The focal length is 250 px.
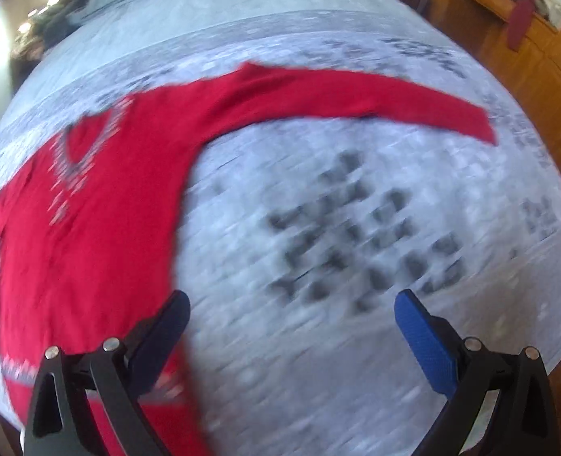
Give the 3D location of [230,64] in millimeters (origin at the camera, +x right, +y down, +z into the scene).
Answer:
(-89, -275, 350)

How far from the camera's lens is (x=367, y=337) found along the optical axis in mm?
184

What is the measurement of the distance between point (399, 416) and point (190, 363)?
18.9cm

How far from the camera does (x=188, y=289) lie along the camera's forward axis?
206 millimetres

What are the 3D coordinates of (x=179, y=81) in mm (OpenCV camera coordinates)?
(-180, -253, 354)

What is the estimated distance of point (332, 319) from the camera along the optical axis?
19.1 cm

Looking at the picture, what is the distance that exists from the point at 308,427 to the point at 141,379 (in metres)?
0.163

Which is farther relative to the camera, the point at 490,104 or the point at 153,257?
the point at 490,104

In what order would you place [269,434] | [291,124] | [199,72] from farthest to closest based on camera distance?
[199,72], [291,124], [269,434]

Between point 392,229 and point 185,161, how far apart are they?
23.3cm

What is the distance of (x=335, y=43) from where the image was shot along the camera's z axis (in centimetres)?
35.4

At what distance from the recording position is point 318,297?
0.652 feet

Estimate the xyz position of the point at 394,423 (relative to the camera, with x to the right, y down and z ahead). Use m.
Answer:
(0.098, 0.174, 0.150)

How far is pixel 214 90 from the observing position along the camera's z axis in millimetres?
311

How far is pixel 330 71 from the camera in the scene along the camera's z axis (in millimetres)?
311

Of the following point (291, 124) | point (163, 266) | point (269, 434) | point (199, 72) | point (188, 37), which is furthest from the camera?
point (188, 37)

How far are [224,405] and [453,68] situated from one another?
62.4 cm

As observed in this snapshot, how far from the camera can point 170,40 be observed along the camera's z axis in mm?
436

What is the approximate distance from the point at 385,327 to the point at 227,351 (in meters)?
0.134

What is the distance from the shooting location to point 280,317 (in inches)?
7.64

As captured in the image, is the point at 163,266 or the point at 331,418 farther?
the point at 163,266

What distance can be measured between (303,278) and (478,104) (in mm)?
412

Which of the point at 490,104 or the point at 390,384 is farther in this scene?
the point at 490,104
